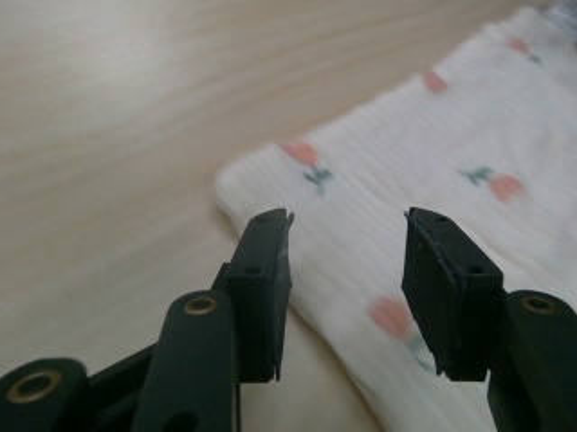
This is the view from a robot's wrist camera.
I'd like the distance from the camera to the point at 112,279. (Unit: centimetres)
13 centimetres

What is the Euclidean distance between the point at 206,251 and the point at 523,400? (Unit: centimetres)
11 centimetres

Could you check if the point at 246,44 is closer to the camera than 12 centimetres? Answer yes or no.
No

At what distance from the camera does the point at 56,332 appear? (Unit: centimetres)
12 centimetres

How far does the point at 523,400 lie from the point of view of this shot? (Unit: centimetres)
6 centimetres

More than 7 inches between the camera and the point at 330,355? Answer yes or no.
No

